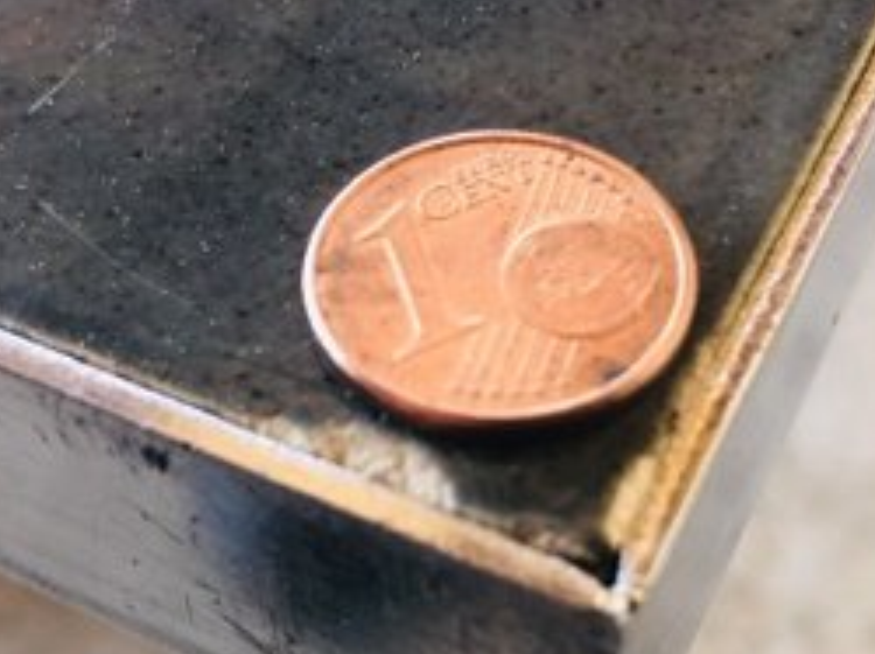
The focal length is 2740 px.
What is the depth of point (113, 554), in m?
0.117
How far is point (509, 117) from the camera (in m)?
0.121
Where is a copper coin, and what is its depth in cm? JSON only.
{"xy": [498, 281], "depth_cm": 11.3}
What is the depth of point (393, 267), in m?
0.114
